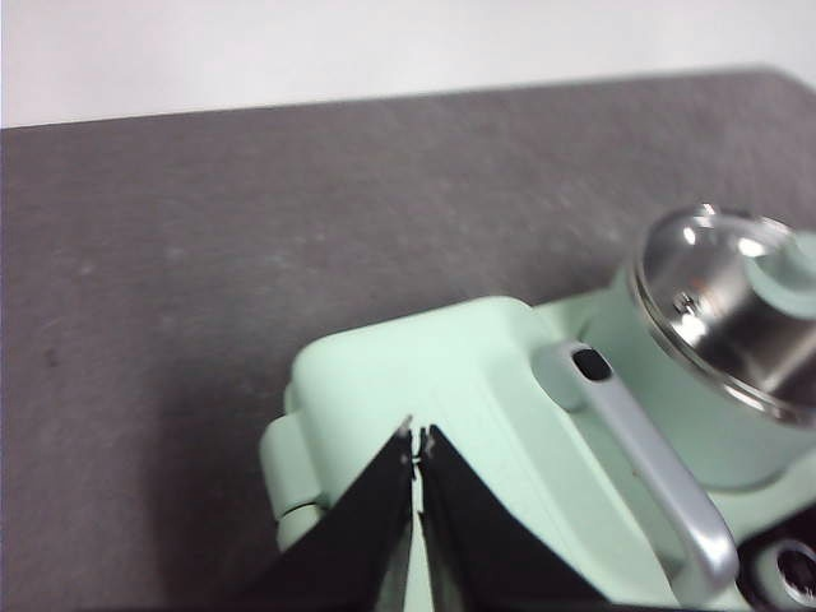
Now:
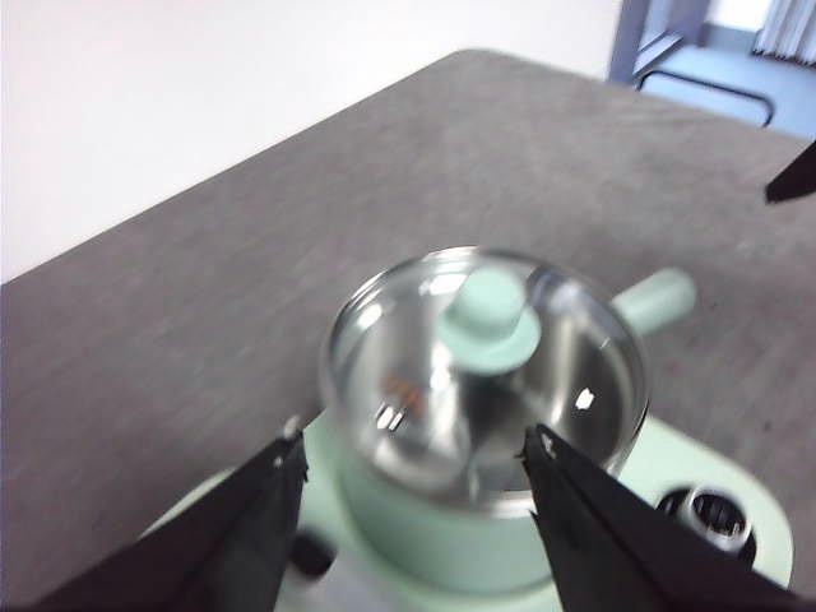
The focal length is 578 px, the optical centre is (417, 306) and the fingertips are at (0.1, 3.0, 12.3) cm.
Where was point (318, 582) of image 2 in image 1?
[595, 384]
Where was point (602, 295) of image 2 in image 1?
out of view
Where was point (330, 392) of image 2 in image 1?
[636, 269]
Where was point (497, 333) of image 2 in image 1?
[805, 285]
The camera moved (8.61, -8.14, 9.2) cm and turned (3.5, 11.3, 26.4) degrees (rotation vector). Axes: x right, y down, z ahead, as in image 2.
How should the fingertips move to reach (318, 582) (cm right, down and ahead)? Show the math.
Match in image 1: (595, 384)
Lens distortion: small
Corrected for the turn = (595, 384) rotated by (-3.5, -11.3, -26.4) degrees = (503, 356)
Parallax in y = 356 - 582 = -226 px
Pixels from centre = 356 - 306 = 50 px
Depth = (focal length * move down - pixels from centre * move ahead) / parallax = (578 * (-8.14) - 50 * 9.2) / (-226) = (-4704.92 - 460) / (-226) = -5164.92 / (-226) = 22.9 cm
Right of the camera = (x - centre x) * depth / focal length = (318 - 417) * 22.9 / 578 = -3.9 cm
Down from the camera = (y - centre y) * depth / focal length = (582 - 306) * 22.9 / 578 = 10.9 cm
Offset = (right, down, depth) - fingertips = (-3.9, 10.9, 22.9) - (0.1, 3.0, 12.3) = (-4.0, 7.9, 10.6) cm
Between the fingers? no
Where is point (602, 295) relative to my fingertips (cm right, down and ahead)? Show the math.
Match in image 1: out of view, so can't triangulate
Depth: about 31.7 cm
Right of the camera = (x - centre x) * depth / focal length = (602 - 417) * 31.7 / 578 = 10.1 cm
Down from the camera = (y - centre y) * depth / focal length = (295 - 306) * 31.7 / 578 = -0.6 cm
Offset = (right, down, depth) - fingertips = (10.1, -0.6, 31.7) - (0.1, 3.0, 12.3) = (10.0, -3.6, 19.4) cm
Between the fingers? no
